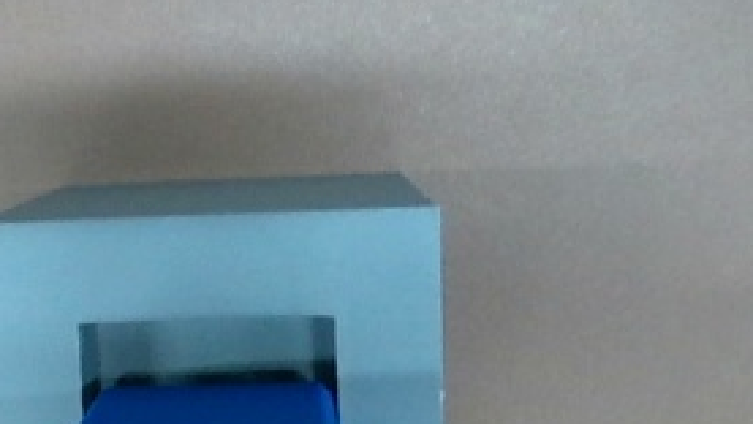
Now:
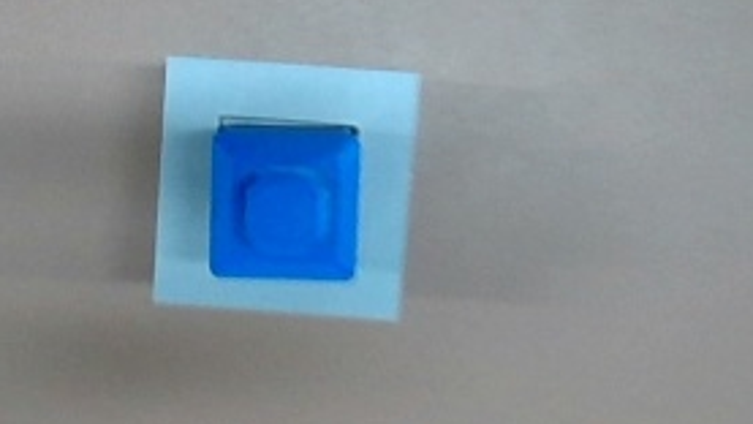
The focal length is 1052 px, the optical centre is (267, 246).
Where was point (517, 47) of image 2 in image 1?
[584, 74]
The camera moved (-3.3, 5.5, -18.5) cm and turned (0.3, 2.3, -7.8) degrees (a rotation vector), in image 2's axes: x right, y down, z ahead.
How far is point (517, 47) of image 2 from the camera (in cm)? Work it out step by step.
Same point in image 1: (584, 74)
Lens distortion: small
Corrected for the turn = (584, 74) rotated by (-0.3, -2.3, 7.8) degrees = (558, 123)
Parallax in y = 123 - 47 = 76 px
Pixels from centre = 123 - 246 = -123 px
Depth = (focal length * move down - pixels from centre * move ahead) / parallax = (1052 * 5.5 - (-123) * (-18.5)) / 76 = (5786 - 2275.5) / 76 = 3510.5 / 76 = 46.2 cm
